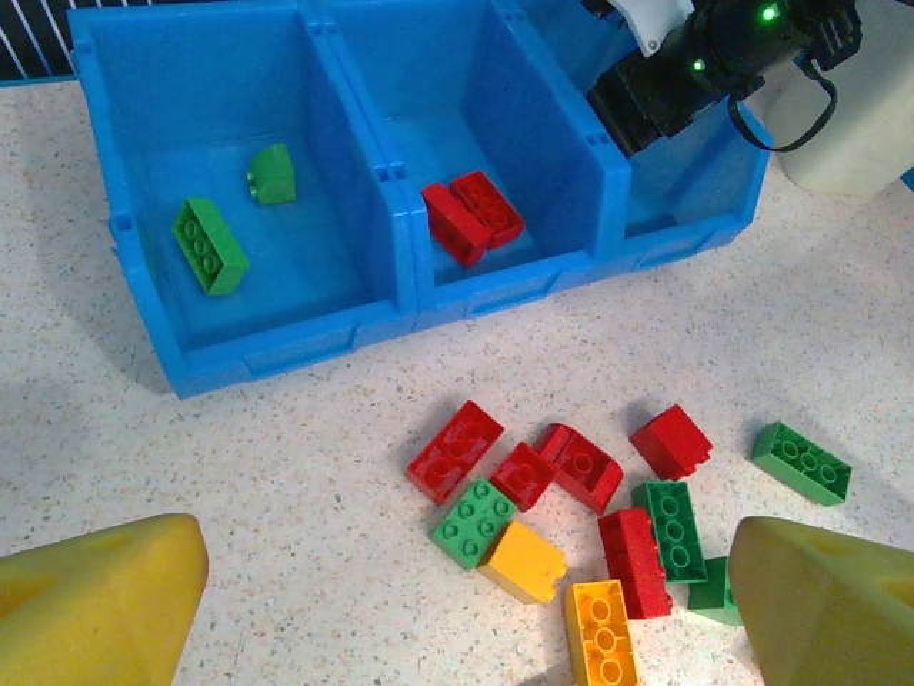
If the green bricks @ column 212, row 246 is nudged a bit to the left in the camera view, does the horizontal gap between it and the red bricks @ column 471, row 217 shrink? no
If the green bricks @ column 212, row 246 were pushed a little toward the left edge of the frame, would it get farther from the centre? yes
